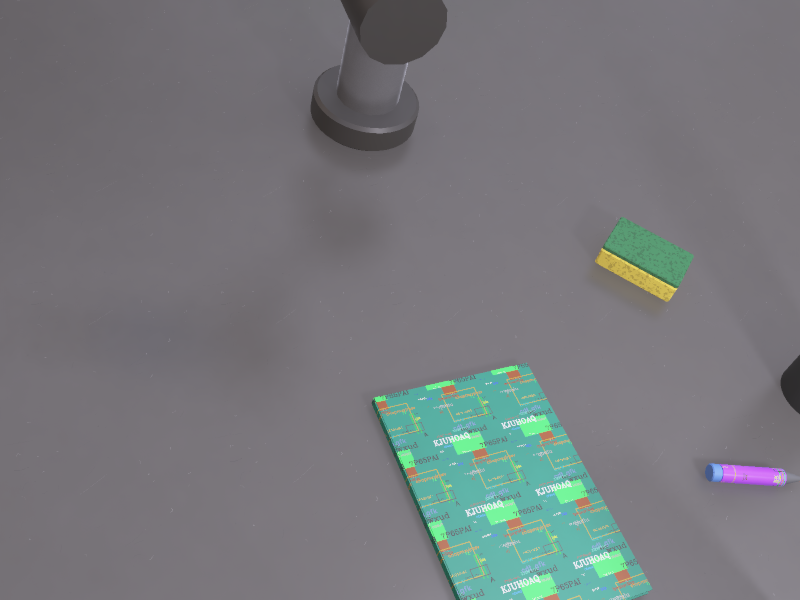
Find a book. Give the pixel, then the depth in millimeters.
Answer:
(506, 492), 819 millimeters

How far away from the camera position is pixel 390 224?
3.328 ft

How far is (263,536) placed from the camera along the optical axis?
2.483 feet

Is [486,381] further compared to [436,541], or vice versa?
[486,381]

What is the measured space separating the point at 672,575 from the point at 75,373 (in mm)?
555

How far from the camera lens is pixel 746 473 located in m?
0.878

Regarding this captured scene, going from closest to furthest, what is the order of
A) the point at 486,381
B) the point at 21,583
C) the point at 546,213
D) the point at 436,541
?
the point at 21,583
the point at 436,541
the point at 486,381
the point at 546,213

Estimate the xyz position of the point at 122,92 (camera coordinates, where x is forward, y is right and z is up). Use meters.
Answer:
(1.061, -0.318, 0.238)

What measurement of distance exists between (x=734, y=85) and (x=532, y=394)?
2.282 ft

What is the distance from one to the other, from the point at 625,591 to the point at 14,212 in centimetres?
67.7

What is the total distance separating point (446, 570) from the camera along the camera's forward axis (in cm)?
76.4

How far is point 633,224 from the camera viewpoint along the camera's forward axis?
1.051 metres

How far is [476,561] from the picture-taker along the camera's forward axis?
771 millimetres

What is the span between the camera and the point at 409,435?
2.743 ft

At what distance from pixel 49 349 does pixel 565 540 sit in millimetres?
486

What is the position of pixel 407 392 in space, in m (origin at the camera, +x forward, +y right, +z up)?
(0.865, 0.007, -0.087)

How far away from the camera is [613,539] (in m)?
0.811

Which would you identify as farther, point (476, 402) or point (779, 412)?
point (779, 412)
